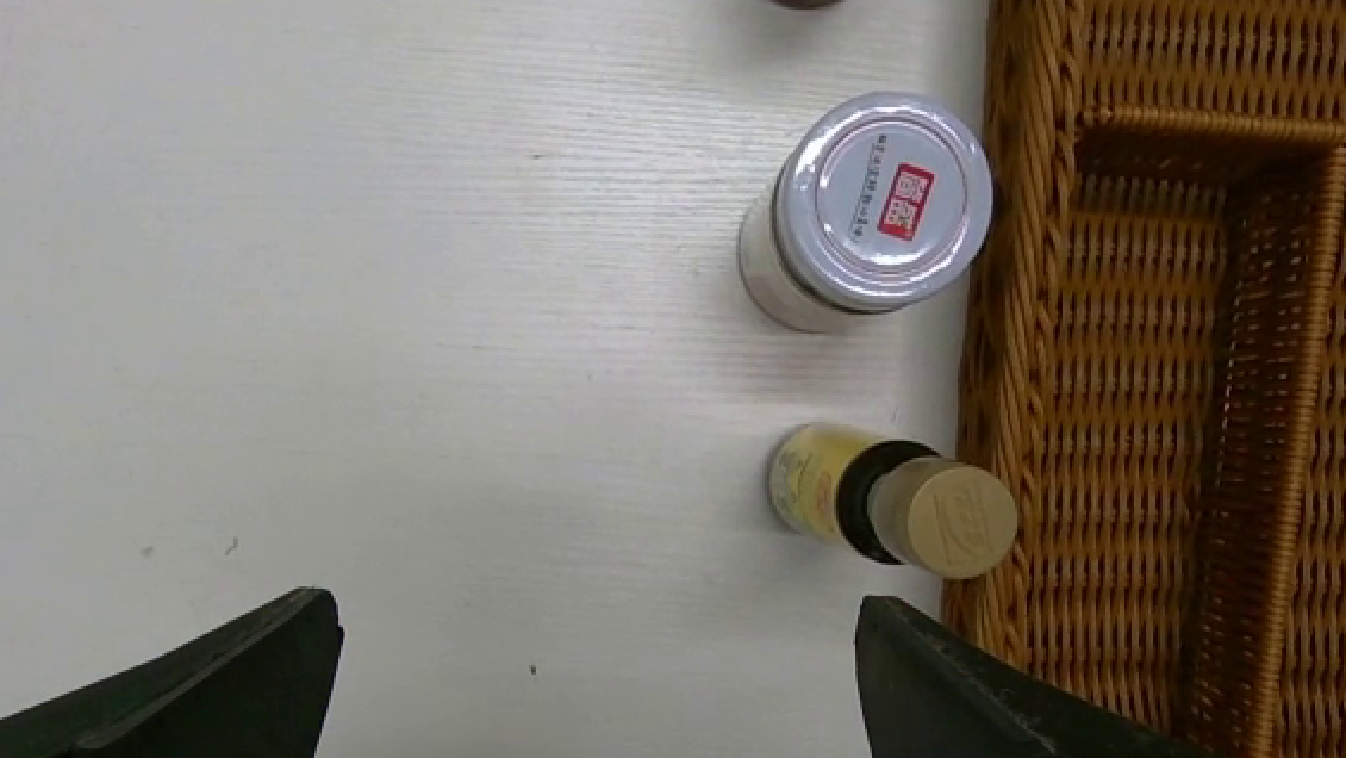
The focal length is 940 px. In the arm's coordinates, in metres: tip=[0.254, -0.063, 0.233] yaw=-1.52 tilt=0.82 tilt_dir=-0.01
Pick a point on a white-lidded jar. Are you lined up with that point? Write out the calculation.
White-lidded jar: at (868, 225)
Going straight down, the gripper lands at: (583, 516)
Offset right in the picture ~ 0.082 m
Offset up in the picture ~ 0.091 m
Picture right, in the arm's axes = (cos(yaw), sin(yaw)) = (cos(-1.52), sin(-1.52)) = (0.051, -0.999)
Picture up, in the arm's axes = (-sin(yaw), cos(yaw)) = (0.999, 0.051)
Move = offset right * picture right + offset up * picture up = 0.082 * (0.051, -0.999) + 0.091 * (0.999, 0.051) = (0.095, -0.077) m
Goal = tip + move = (0.254, -0.063) + (0.095, -0.077) = (0.349, -0.140) m
Distance to move = sqrt(0.095**2 + (-0.077)**2) = 0.122 m
Lined up (within 0.02 m)? 0.122 >= 0.02, so no
